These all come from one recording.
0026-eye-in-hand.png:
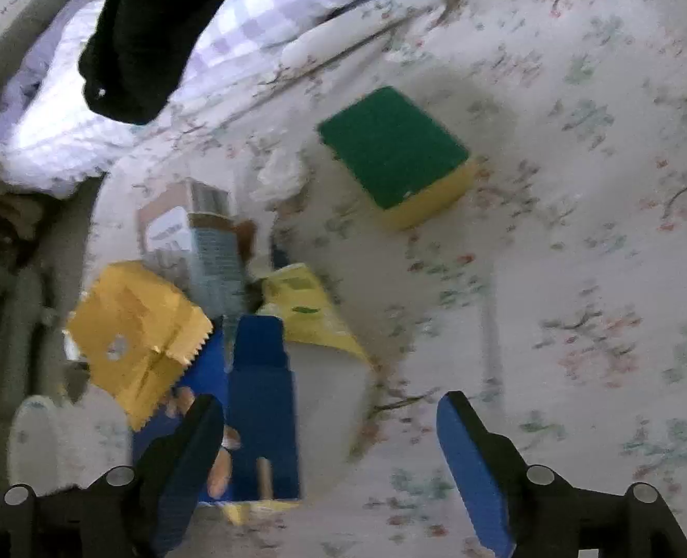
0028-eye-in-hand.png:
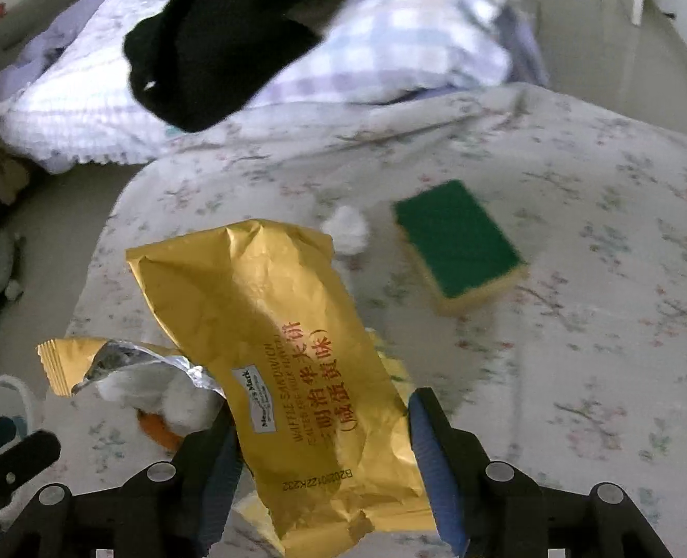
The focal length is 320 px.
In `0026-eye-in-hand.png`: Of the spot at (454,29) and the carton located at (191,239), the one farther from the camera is the spot at (454,29).
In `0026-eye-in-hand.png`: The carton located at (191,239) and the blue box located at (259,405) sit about 8.7 cm from each other.
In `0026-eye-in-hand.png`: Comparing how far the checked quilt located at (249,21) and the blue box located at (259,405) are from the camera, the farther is the checked quilt.
